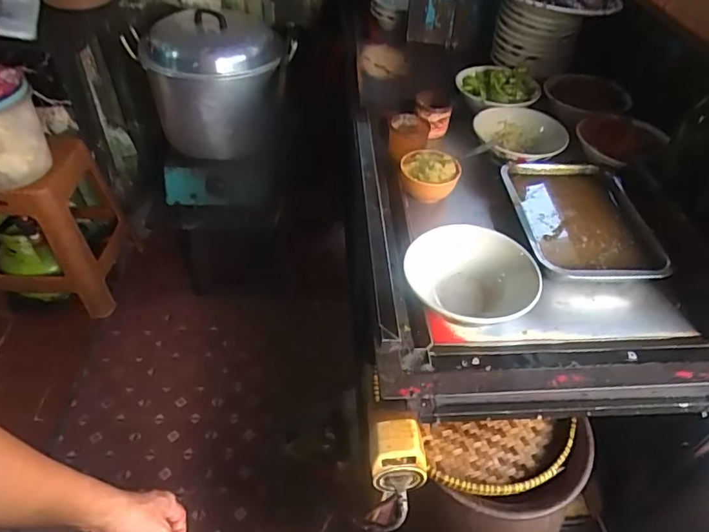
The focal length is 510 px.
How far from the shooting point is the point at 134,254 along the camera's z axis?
1.831 metres

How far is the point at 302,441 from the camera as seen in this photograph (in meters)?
1.212

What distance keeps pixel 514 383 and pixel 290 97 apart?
99.6 centimetres

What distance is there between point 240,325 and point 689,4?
1374 mm

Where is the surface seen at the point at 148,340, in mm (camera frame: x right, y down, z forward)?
(-631, 229, 1590)

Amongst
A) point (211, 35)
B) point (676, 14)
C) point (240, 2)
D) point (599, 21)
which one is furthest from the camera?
point (240, 2)

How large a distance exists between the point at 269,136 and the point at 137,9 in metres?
0.524

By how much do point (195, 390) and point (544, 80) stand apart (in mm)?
1186

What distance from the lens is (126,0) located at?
1.418 meters

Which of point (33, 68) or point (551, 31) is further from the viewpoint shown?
point (33, 68)

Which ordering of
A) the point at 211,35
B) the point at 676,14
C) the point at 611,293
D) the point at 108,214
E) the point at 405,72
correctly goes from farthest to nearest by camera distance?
the point at 108,214 > the point at 211,35 > the point at 405,72 > the point at 676,14 > the point at 611,293

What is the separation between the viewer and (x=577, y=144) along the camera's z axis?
31.63 inches

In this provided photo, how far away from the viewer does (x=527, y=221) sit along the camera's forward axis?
715 mm

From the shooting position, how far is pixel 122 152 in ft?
6.216

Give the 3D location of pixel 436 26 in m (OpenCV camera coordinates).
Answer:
(0.162, -0.473, 1.008)

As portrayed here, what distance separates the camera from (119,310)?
65.64 inches

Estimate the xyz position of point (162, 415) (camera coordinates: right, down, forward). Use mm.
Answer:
(-527, 411, 1421)

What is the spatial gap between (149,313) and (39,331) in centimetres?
32.6

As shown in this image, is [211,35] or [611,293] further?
[211,35]

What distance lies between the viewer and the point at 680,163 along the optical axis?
67.5 cm

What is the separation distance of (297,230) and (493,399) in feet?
4.018

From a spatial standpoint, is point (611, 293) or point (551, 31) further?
point (551, 31)

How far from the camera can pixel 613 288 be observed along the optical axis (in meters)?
0.666
